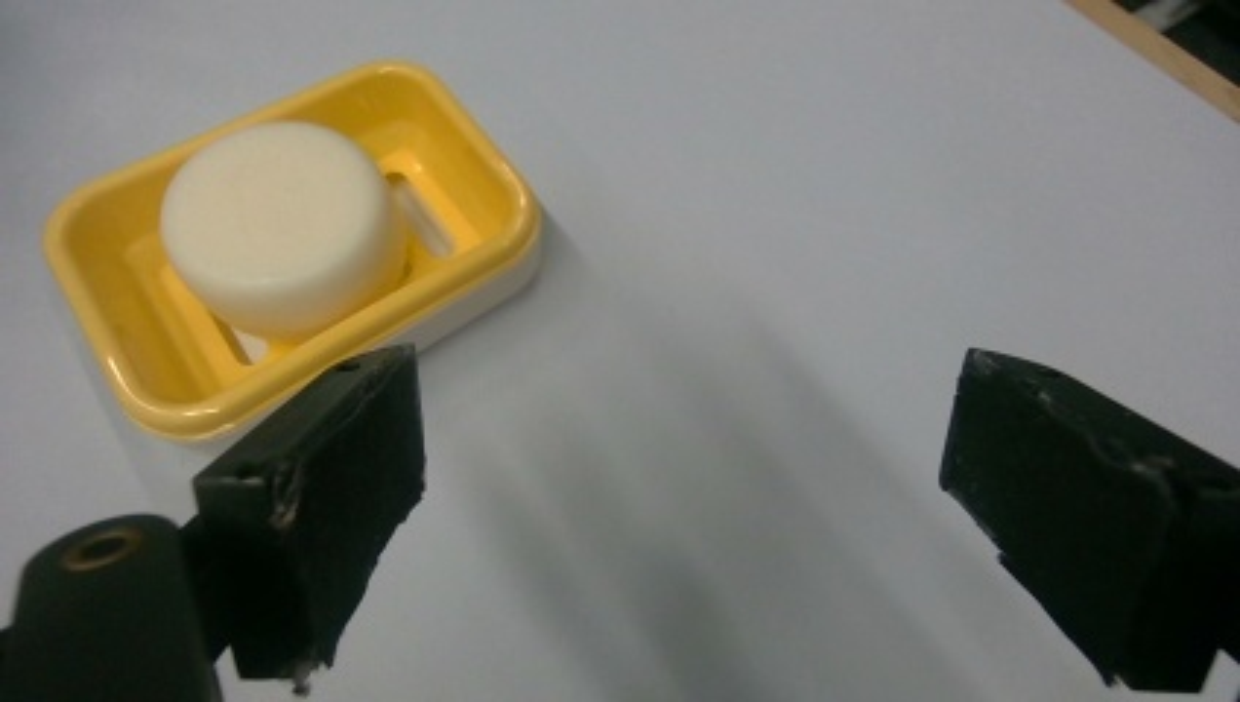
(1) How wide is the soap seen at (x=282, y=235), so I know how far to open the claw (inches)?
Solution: 2.4 in.
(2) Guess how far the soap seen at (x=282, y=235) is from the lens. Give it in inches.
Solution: 6.9 in.
